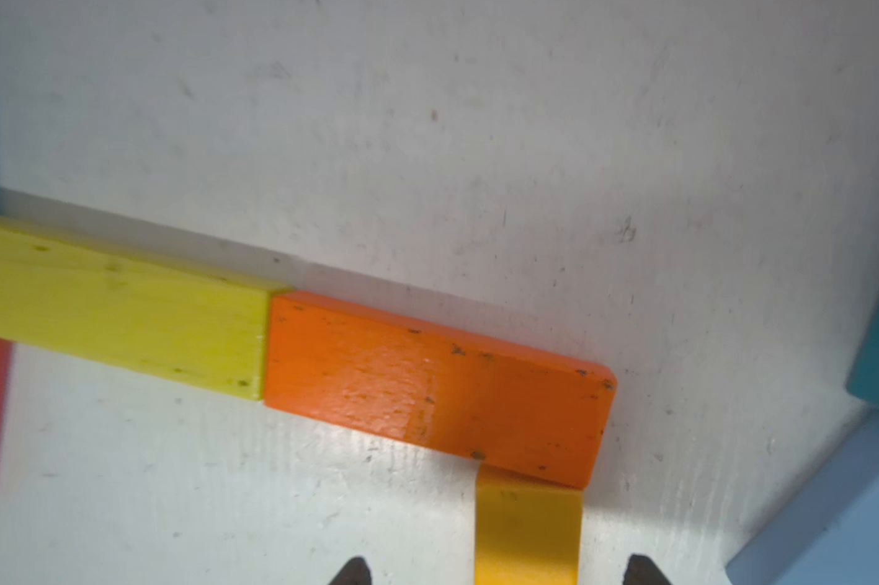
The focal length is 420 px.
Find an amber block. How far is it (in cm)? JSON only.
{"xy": [527, 575], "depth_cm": 11.0}
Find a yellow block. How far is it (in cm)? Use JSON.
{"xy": [107, 297], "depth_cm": 10.4}
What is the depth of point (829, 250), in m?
0.099
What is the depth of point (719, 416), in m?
0.111
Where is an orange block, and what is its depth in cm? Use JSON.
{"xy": [435, 383], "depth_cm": 10.4}
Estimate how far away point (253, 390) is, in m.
0.107
